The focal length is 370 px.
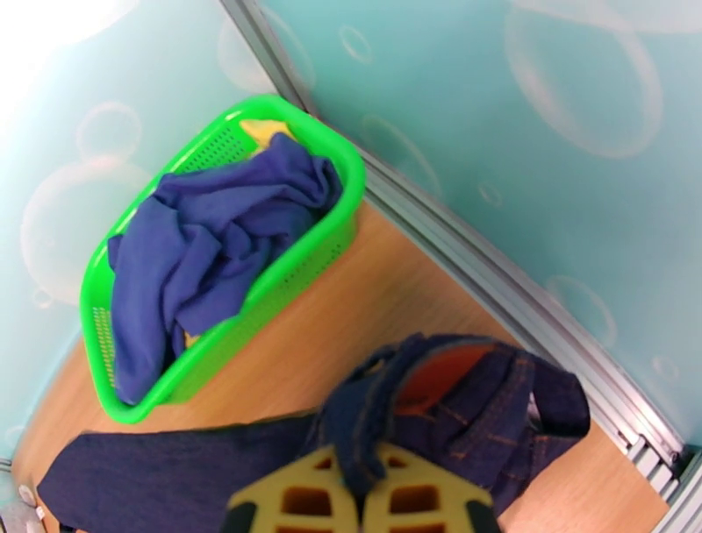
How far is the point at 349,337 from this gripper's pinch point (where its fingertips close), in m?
0.268

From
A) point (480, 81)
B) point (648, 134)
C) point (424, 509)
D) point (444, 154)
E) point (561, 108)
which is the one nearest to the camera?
point (424, 509)

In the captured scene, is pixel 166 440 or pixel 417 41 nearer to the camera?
pixel 417 41

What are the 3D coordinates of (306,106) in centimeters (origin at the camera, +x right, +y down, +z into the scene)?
(-8.7, -27.1, 54.7)

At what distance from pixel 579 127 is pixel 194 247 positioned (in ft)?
0.973

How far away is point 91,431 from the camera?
1.371 ft

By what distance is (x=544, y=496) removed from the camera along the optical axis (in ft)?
0.786

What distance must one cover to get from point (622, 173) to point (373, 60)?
0.247 m

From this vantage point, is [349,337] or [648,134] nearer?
[648,134]

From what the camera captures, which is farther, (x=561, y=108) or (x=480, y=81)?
(x=480, y=81)

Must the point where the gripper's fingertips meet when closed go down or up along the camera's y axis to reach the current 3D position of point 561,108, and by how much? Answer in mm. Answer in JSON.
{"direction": "up", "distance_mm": 148}

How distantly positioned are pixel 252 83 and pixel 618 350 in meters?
0.591

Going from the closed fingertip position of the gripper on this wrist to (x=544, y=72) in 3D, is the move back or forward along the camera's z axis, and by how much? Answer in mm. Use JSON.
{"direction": "forward", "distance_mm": 76}

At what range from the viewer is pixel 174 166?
413mm

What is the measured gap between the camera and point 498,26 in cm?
16.4

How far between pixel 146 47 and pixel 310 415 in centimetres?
49.3

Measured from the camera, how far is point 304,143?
375 millimetres

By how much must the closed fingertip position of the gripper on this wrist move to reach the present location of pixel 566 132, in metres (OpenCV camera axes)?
(0.125, -0.137, 0.099)

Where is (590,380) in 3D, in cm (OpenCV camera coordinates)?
(22.9, 10.5, 30.1)

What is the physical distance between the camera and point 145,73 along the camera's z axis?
1.214ft

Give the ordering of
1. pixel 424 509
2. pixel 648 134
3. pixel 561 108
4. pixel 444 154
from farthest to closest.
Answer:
1. pixel 444 154
2. pixel 561 108
3. pixel 648 134
4. pixel 424 509

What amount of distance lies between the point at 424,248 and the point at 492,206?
0.083 m

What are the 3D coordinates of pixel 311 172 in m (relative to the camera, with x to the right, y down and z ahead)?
(-0.050, -0.103, 0.361)

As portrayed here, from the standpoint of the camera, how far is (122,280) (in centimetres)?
31.2

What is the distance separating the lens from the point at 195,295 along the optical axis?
0.280 meters

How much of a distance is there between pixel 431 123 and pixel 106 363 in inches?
17.17

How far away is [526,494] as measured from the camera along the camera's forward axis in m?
0.246
